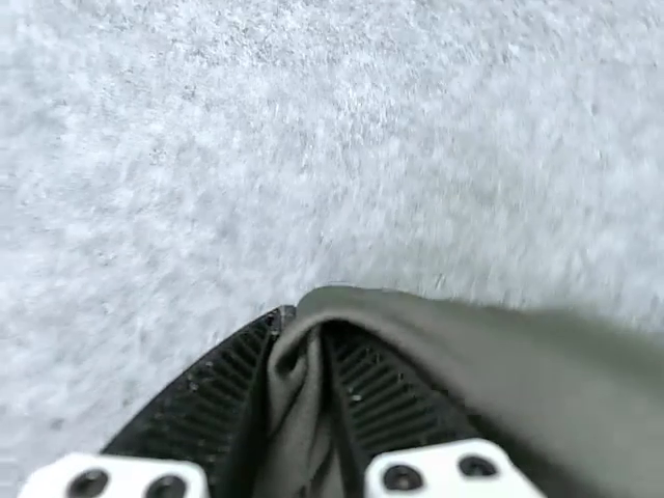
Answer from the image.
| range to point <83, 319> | 17.3 cm |
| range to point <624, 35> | 23.6 cm |
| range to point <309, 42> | 21.2 cm |
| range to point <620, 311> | 20.3 cm |
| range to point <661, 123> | 22.7 cm |
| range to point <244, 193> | 19.3 cm |
